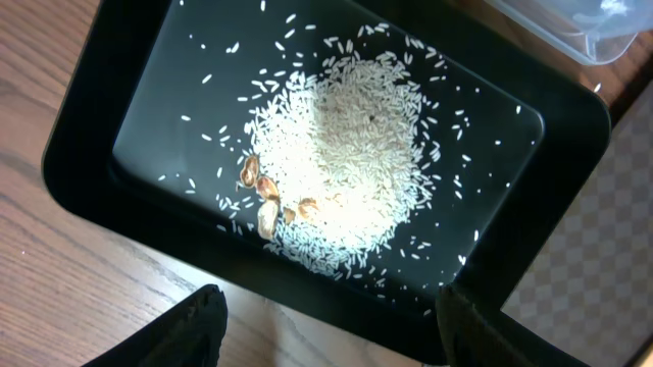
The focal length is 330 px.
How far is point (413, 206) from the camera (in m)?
0.226
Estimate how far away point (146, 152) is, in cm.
20.9
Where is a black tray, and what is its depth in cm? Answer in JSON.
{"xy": [554, 137], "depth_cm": 21.4}
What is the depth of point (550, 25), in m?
0.203
